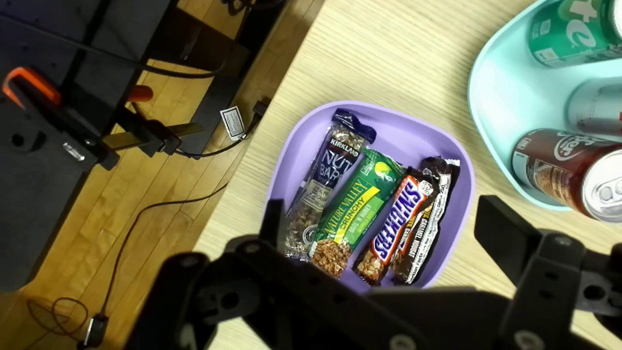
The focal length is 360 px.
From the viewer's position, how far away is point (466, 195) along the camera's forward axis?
331 mm

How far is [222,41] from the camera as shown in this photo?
66.6 cm

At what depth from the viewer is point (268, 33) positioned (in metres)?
1.004

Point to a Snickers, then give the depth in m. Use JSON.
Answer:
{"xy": [396, 219], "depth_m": 0.319}

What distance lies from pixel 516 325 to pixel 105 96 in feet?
1.130

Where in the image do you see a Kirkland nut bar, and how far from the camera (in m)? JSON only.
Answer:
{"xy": [318, 186], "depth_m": 0.331}

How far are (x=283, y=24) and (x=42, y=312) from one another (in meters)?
1.279

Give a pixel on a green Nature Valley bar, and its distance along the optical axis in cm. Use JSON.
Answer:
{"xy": [357, 204], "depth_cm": 33.4}

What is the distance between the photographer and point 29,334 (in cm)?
127.1

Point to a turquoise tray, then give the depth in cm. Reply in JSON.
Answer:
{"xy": [505, 97], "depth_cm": 33.8}

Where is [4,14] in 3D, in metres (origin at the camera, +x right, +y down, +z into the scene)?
(-0.245, -0.127, 0.283)

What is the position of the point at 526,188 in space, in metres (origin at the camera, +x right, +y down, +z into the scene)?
(0.202, 0.012, 0.340)

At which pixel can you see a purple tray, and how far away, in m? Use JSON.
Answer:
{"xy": [403, 133], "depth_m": 0.342}

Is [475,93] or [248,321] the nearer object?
[248,321]

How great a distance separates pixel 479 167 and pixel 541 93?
8.7 centimetres

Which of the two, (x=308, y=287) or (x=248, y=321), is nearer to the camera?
(x=308, y=287)

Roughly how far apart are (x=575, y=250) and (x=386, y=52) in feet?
0.850

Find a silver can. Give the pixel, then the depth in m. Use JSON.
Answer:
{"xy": [595, 107], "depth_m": 0.298}

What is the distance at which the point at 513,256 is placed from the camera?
133mm

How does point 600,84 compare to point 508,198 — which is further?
point 508,198

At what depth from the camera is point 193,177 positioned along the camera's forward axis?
1144 mm

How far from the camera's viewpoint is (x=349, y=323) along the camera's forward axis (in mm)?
77

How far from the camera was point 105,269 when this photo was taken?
1212 millimetres
